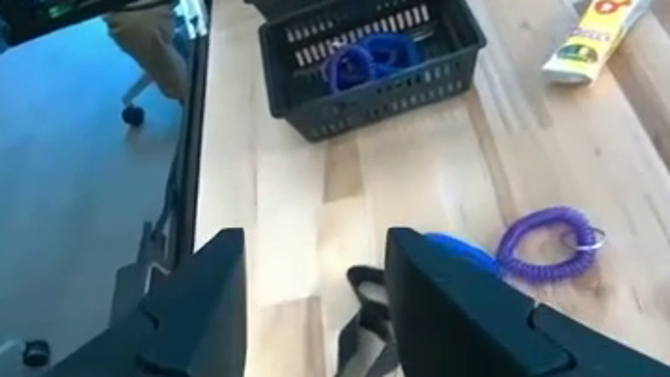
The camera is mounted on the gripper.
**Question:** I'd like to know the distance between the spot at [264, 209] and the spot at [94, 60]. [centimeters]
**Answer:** 203.9 cm

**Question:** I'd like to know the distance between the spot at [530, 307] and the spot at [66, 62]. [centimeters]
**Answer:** 251.7 cm

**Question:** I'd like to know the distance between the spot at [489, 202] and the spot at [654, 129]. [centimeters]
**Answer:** 11.1 cm

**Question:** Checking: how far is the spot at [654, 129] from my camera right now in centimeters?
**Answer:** 40.1 cm

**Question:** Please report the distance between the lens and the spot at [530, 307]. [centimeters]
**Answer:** 7.7 cm

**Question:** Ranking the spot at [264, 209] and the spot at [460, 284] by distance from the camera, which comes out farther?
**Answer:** the spot at [264, 209]

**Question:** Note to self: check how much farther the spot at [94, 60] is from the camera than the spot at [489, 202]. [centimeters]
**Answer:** 181.8 cm

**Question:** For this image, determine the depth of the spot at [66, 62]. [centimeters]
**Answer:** 228.4 cm

